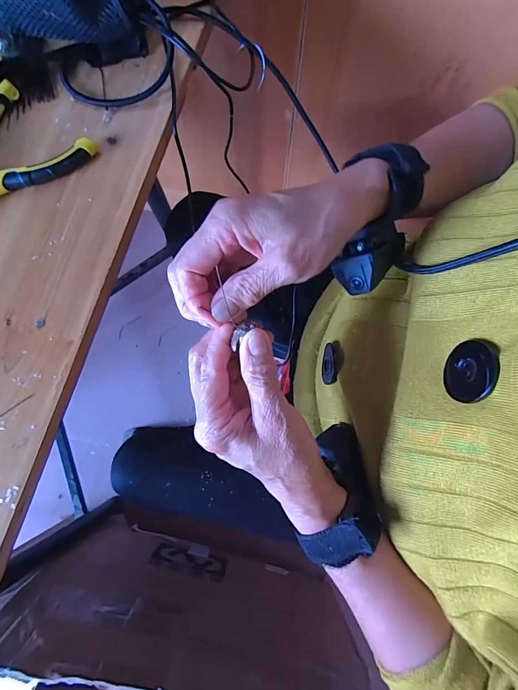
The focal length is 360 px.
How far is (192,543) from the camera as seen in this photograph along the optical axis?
33.32 inches

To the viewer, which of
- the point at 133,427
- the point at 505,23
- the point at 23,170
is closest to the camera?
the point at 23,170

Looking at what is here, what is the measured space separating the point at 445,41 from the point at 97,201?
52.1 centimetres

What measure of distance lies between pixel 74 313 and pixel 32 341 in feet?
0.124

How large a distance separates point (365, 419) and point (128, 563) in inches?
24.22

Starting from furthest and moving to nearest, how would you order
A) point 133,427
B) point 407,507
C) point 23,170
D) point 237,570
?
point 133,427 > point 237,570 > point 23,170 > point 407,507

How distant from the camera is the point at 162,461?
0.483 metres

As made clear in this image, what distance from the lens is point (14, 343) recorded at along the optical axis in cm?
26.9

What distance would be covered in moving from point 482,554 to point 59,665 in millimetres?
487

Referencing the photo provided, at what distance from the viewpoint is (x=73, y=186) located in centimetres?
29.2

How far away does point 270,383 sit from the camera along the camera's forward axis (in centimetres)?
21.9

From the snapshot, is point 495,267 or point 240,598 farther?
point 240,598

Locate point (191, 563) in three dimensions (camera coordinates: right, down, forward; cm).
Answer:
(-14.0, 42.9, 74.1)

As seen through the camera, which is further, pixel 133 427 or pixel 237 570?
pixel 133 427

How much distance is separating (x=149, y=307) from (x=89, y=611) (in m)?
0.680

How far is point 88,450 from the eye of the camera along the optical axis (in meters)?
0.930

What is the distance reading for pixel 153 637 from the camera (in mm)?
489

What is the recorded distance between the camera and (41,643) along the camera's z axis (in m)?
0.458

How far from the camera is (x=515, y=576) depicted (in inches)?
7.76

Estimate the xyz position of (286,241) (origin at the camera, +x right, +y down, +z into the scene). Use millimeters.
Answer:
(14, -58, 191)

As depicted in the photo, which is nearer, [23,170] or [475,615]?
[475,615]

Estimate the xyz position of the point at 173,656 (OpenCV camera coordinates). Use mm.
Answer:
(-108, 379, 463)

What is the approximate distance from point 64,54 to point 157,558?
0.806 metres
